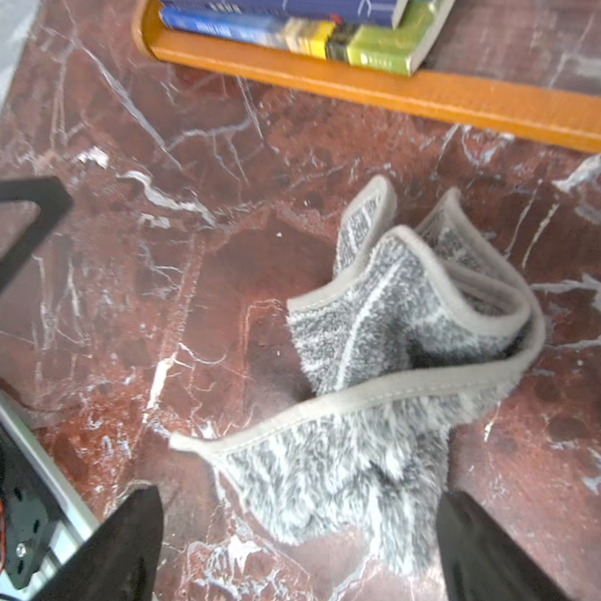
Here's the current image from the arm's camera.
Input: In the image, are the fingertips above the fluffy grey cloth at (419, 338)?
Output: no
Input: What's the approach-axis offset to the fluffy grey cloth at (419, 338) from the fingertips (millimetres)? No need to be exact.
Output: 54 mm
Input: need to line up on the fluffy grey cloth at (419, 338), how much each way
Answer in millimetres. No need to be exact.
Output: 43 mm to the right / 9 mm up
